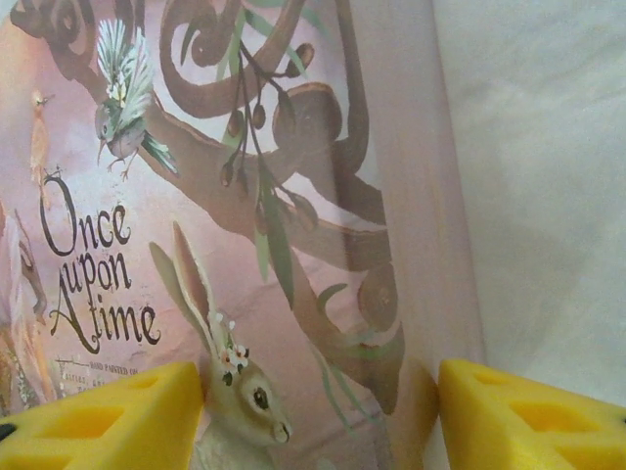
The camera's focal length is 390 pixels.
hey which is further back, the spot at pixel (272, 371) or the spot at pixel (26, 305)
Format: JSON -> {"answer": "spot at pixel (26, 305)"}
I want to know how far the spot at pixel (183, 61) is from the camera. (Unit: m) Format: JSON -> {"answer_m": 0.088}
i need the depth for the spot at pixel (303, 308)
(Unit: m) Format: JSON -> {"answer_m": 0.079}
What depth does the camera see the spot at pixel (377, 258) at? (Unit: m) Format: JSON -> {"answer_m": 0.078}
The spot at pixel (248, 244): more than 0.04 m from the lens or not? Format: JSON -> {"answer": true}
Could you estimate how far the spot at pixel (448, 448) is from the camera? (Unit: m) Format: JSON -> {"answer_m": 0.084}
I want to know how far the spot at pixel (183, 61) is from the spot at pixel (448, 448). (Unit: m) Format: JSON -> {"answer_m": 0.106}
